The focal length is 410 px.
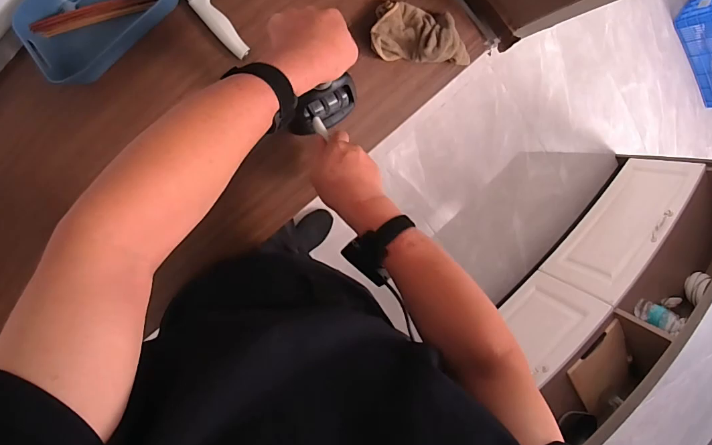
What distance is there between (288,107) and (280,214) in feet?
0.974

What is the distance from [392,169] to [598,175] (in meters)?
1.026

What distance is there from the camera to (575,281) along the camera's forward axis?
1291 millimetres

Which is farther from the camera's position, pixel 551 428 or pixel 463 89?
pixel 463 89

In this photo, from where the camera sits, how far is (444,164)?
1491mm

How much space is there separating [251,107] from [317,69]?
3.65 inches

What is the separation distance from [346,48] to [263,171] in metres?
0.242

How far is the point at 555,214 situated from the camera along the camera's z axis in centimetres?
159.7

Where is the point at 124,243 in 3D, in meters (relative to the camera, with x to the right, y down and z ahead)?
(-0.141, 0.015, 0.225)

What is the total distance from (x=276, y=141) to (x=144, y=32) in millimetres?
262

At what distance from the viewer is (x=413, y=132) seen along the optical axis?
1426 mm

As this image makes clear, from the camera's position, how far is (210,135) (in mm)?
280

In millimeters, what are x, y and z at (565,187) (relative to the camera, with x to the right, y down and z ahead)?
(909, -131, 1606)

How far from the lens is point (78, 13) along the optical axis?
0.474 metres

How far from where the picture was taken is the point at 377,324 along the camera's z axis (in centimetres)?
37.9

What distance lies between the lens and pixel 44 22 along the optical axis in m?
0.448

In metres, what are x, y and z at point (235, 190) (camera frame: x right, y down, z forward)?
(-0.171, -0.045, 0.569)

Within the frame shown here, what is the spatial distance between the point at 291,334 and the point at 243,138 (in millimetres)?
159

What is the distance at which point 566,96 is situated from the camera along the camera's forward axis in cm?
156.8
